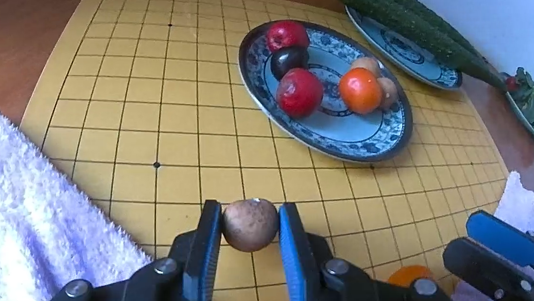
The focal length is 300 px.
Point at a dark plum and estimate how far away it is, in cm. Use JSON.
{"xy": [289, 61], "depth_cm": 19.6}
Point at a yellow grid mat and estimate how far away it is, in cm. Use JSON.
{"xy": [163, 94], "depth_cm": 18.6}
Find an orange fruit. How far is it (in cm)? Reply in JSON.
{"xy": [360, 91], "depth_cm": 19.6}
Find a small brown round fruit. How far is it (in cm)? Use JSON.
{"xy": [250, 223], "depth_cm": 10.9}
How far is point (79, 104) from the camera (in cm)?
16.5
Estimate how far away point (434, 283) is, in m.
0.063
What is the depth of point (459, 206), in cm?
19.2
